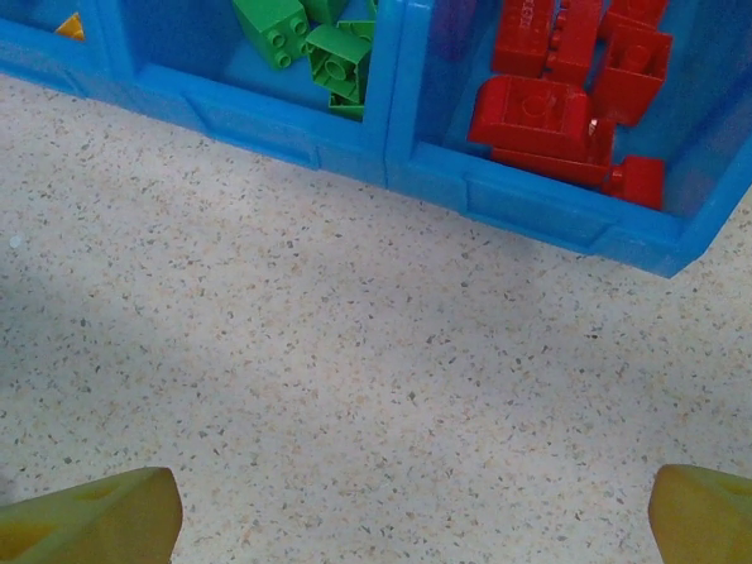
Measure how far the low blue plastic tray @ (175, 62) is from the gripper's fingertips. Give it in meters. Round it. 0.29m
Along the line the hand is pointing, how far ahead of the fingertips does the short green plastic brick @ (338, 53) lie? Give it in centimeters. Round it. 22cm
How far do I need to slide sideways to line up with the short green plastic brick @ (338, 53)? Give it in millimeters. left by 38mm
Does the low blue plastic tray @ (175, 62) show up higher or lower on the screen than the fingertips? higher
